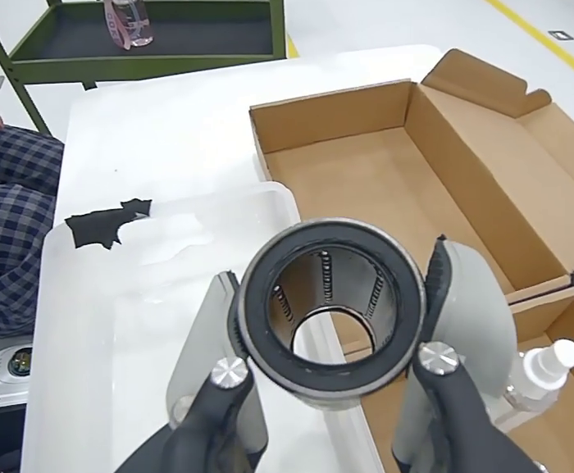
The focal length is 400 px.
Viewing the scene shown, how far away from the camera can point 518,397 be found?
0.21 m

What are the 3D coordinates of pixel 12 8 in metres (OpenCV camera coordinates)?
(-1.517, -1.258, 2.390)

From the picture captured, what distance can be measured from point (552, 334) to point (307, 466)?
0.24 meters

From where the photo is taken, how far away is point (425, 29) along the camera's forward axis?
2.13m

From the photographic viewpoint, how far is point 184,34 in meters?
1.16

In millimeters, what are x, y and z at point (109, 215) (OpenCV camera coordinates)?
(-142, -16, 336)

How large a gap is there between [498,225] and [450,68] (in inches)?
9.00

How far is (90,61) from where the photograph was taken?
3.178 ft

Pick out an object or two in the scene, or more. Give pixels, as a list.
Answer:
- gripped metal ring (254, 325)

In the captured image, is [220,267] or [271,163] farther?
[271,163]

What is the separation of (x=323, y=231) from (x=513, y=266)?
320 millimetres

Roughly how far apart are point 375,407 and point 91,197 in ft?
1.31

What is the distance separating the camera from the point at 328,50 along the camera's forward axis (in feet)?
6.52

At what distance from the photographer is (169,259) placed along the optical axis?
381 mm

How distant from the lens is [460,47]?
2.00m

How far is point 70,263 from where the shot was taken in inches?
13.93

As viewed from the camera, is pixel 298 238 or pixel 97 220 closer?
pixel 298 238

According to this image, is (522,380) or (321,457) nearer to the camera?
(522,380)
